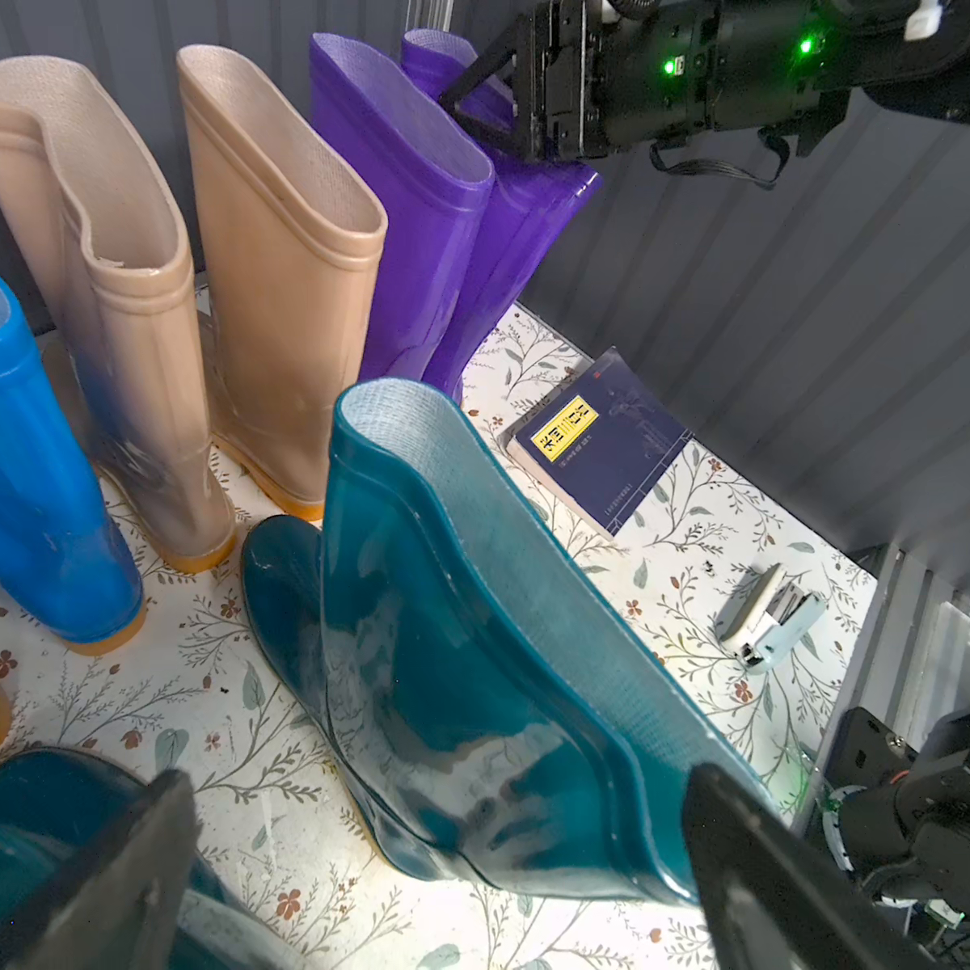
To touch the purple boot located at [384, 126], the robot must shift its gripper 2.7 centimeters to the left, 11.7 centimeters up and 28.1 centimeters forward.
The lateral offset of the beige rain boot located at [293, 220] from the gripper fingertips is 6.6 centimeters to the left.
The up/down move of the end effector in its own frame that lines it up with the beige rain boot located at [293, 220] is 7.6 centimeters up.
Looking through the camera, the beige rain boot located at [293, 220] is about 25.2 centimeters away.
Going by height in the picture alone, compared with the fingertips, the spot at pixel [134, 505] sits higher.
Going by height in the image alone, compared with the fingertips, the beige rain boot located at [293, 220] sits higher.
